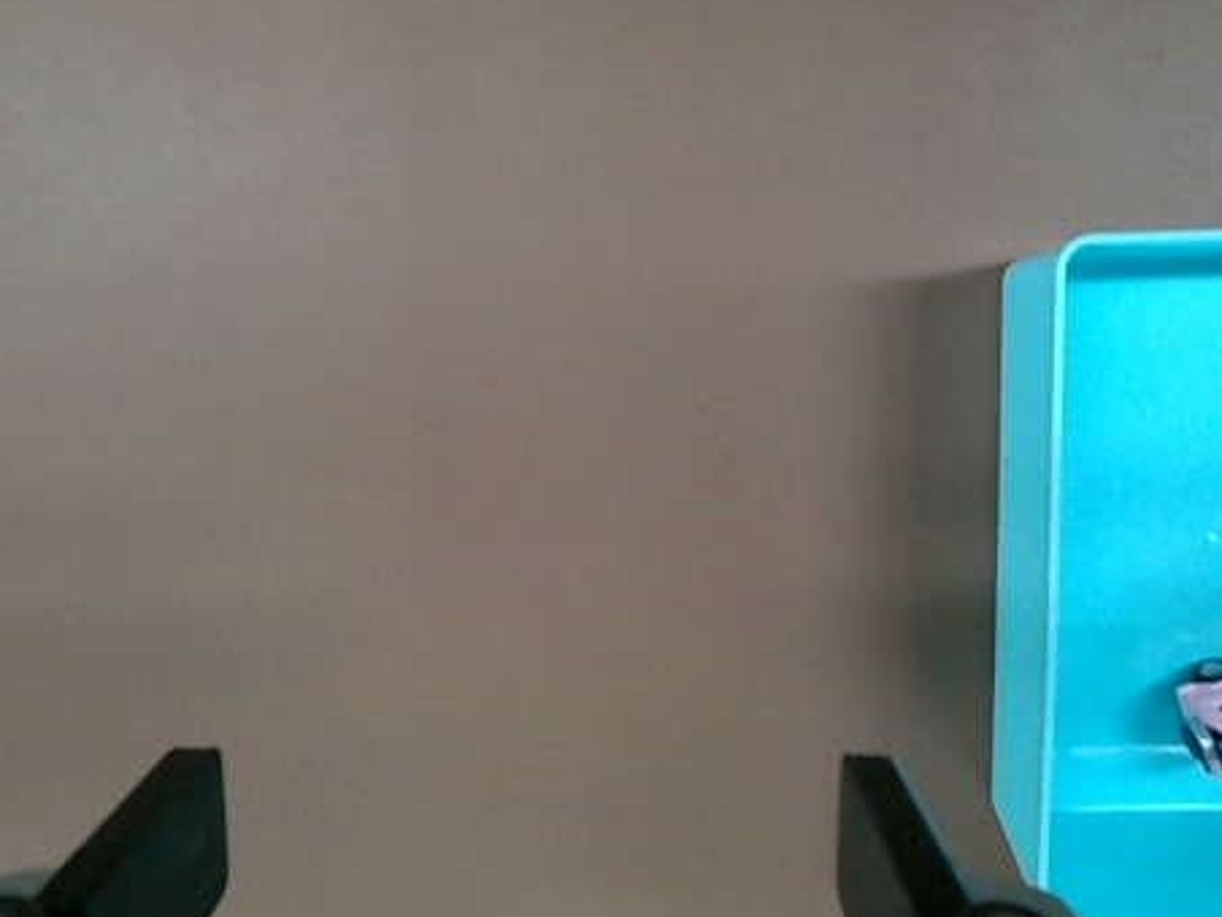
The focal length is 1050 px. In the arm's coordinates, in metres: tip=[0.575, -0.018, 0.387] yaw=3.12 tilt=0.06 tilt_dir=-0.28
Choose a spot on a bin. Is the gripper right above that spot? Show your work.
Bin: at (1034, 555)
Going straight down, the gripper lands at: (627, 437)
Gap right in the picture ≈ 0.181 m
Gap up in the picture ≈ -0.041 m
Picture right, in the arm's axes = (cos(yaw), sin(yaw)) = (cos(3.12), sin(3.12)) = (-1.000, 0.022)
Picture up, in the arm's axes = (-sin(yaw), cos(yaw)) = (-0.022, -1.000)
Move = gap right · picture right + gap up · picture up = 0.181 · (-1.000, 0.022) + (-0.041) · (-0.022, -1.000) = (-0.180, 0.045) m
New position = tip + move = (0.575, -0.018) + (-0.180, 0.045) = (0.395, 0.027) m
Length of the move = √((-0.180)² + 0.045²) = 0.186 m
Lined up (within 0.02 m)? 0.186 ≥ 0.02, so no
